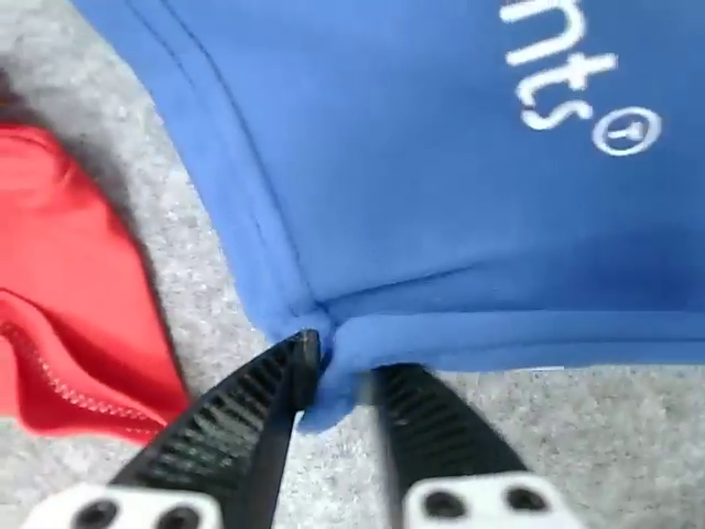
Is the spot at <570, 395> nearer to the point the photo was taken from than the spot at <225, 193>? Yes or no?
Answer: no
how far away is the spot at <53, 38> from the camera in this shot
(in centimetres) Number only.
Answer: 12
From the viewpoint of this shot, is the spot at <235, 90> under 29 centimeters away? Yes or no?
Answer: yes
Is it more than 6.8 centimeters from the camera to the spot at <207, 136>? Yes or no?
Answer: yes
please estimate depth for the spot at <692, 159>
(in centimetres) Number only.
Answer: 12
depth from camera for the spot at <31, 365>
(in centimetres) Number only.
Answer: 14
